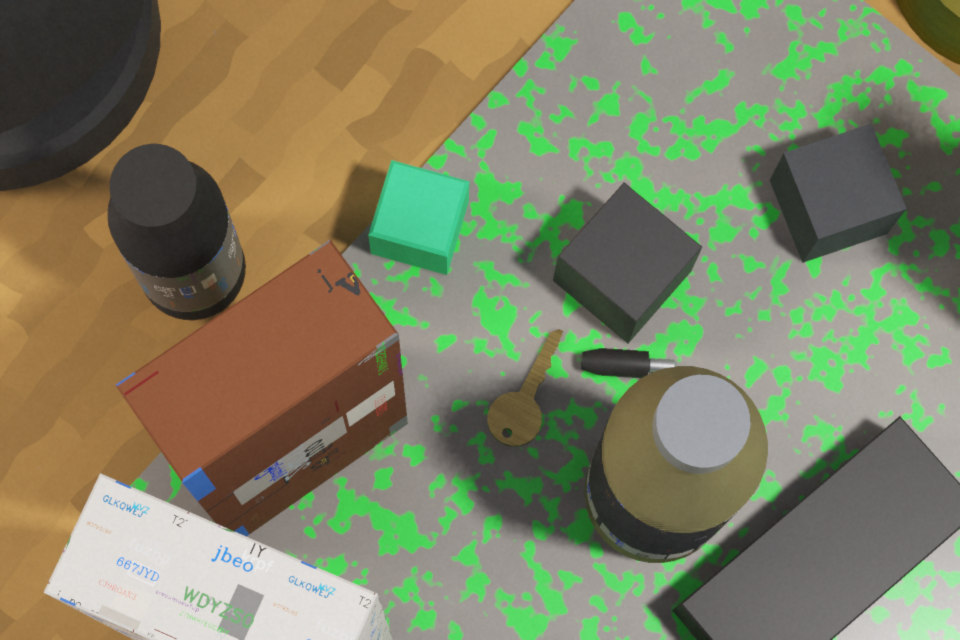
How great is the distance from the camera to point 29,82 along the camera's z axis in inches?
30.40

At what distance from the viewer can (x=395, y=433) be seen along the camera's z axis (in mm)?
821

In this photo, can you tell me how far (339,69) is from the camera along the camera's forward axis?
85.7cm

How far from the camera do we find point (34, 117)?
31.59 inches

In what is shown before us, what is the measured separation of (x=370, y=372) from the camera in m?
0.688

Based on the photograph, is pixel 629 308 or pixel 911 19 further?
pixel 911 19

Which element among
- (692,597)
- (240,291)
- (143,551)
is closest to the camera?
(143,551)

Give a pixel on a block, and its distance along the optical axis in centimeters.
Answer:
(626, 262), 79.7 centimeters

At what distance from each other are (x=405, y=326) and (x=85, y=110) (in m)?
0.151

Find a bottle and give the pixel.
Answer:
(175, 232)

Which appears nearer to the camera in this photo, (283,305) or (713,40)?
(283,305)

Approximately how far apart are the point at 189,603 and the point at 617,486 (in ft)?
0.522

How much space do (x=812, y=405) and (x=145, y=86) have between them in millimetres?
296

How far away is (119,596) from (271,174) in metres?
0.263

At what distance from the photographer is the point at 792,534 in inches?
30.93

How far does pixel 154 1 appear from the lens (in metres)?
0.839

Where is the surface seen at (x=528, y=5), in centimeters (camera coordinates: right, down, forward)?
(2.0, -13.0, 86.5)

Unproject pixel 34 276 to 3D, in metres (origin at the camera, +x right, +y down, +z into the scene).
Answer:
(-0.178, -0.017, 0.835)

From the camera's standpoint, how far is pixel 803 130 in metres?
0.851
